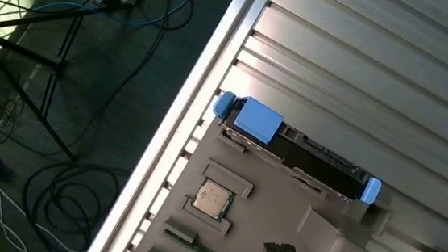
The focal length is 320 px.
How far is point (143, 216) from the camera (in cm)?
35.6
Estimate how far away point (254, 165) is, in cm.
35.4
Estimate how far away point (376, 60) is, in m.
0.372
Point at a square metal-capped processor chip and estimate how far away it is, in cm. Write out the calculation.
Location: (212, 199)
Endpoints: (198, 190), (226, 207)
Size in the image = sqrt((226 - 198)^2 + (207 - 190)^2) = 33 px
True size: about 3.5 cm
Depth = focal length * true size / size in the image = 320 * 3.5 / 33 = 33.9 cm
